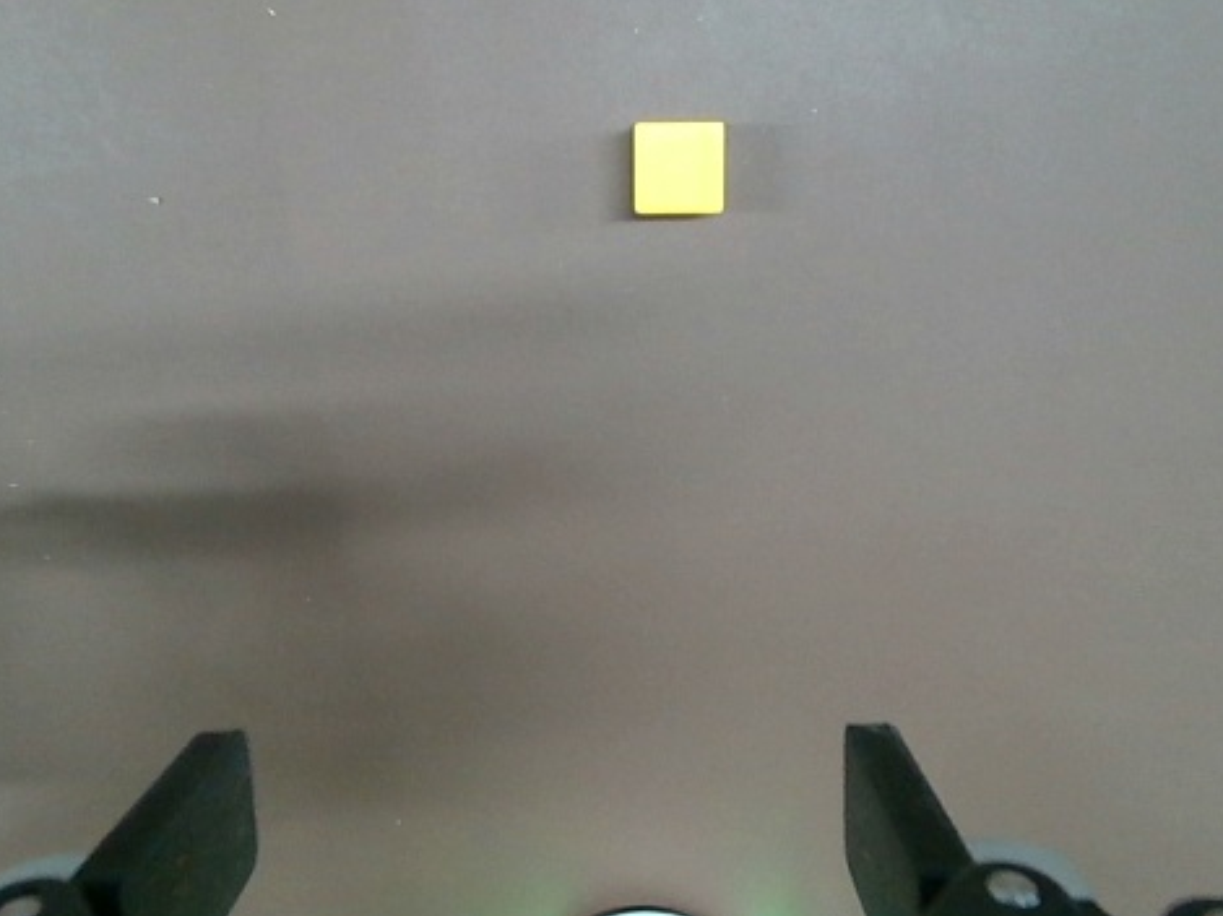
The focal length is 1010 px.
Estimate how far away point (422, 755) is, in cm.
70.0
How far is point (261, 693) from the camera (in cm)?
69.1
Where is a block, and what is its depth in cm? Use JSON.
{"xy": [675, 152], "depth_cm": 55.6}
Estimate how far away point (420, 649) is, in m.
0.680
